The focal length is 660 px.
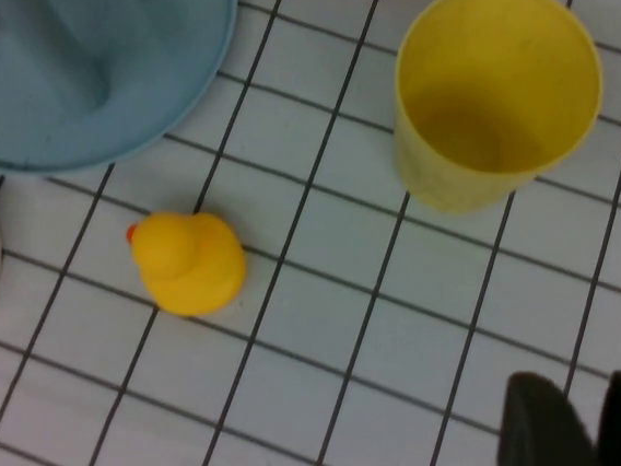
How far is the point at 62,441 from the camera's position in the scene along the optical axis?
299 millimetres

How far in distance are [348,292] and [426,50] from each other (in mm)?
117

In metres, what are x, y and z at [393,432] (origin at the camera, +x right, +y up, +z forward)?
(0.038, -0.092, 0.304)

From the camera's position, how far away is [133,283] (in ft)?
1.042

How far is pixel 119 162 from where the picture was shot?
332 millimetres

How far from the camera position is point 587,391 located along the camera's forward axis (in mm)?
310

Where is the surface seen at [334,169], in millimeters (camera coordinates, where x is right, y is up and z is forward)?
(12, 33, 335)

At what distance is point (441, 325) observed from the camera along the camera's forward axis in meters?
0.316

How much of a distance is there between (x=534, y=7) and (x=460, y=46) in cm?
3.8

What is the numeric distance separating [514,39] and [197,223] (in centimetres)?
16.3

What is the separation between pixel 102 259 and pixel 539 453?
26.9cm

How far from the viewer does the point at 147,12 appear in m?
0.351

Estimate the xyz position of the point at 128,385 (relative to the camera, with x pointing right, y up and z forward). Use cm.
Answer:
(-8.4, -7.1, 30.6)

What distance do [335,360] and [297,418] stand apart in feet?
0.103

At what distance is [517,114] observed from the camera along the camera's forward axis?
0.318 meters

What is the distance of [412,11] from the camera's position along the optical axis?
0.358m

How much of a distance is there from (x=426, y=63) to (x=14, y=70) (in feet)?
0.686

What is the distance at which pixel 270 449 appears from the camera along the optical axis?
11.83 inches
